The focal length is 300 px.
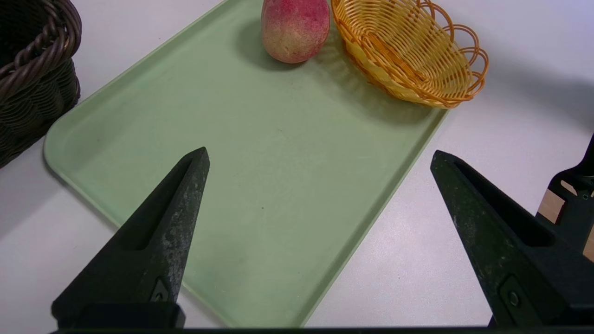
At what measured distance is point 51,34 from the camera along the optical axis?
0.184 metres

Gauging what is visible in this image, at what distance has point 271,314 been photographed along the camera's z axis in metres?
0.242

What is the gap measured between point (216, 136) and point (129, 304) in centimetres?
23.6

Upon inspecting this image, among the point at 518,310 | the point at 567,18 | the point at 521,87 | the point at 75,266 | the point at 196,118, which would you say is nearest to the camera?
the point at 518,310

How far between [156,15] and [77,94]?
0.124 meters

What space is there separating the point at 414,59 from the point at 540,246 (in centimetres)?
30.9

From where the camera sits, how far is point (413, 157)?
31.4cm

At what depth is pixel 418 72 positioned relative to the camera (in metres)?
0.335

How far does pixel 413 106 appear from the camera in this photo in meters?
0.335

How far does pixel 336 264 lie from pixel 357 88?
187 millimetres

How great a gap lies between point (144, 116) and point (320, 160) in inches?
6.77

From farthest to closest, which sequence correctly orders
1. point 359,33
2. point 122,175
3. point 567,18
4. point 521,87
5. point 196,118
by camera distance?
point 567,18 → point 521,87 → point 359,33 → point 196,118 → point 122,175

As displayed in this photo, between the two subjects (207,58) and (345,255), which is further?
(207,58)

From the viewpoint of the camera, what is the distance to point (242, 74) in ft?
1.024

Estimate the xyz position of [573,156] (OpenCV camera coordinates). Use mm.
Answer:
(332, -15, 354)

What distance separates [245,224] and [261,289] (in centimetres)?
5.6

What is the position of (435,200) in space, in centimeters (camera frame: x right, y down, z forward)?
(14.1, 3.2, 30.4)

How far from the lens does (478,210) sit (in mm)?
92

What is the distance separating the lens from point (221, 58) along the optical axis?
314mm

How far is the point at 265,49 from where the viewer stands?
0.307 metres

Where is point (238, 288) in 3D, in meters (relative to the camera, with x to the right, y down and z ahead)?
(-0.048, 0.098, 0.245)

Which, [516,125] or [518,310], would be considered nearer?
[518,310]

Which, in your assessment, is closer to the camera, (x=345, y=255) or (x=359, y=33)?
(x=345, y=255)
